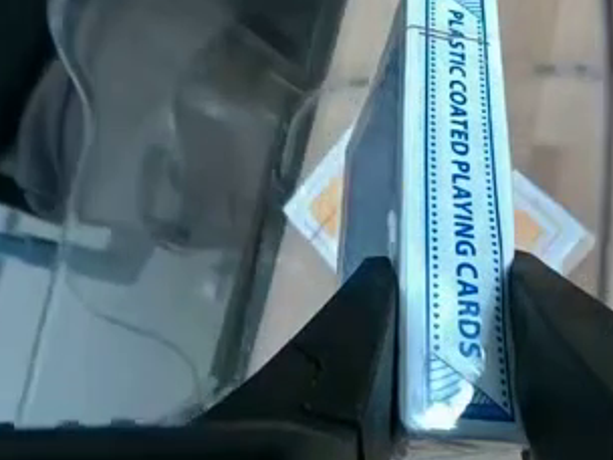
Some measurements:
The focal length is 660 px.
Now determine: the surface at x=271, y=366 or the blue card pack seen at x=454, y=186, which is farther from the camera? Between the surface at x=271, y=366 and the blue card pack seen at x=454, y=186, the greater distance from the camera belongs to the blue card pack seen at x=454, y=186.
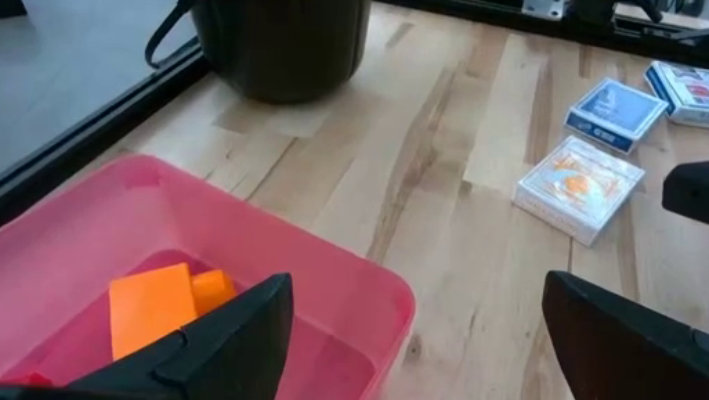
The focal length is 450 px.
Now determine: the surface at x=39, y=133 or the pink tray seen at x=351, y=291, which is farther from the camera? Between the surface at x=39, y=133 and the pink tray seen at x=351, y=291, the greater distance from the camera belongs to the surface at x=39, y=133.
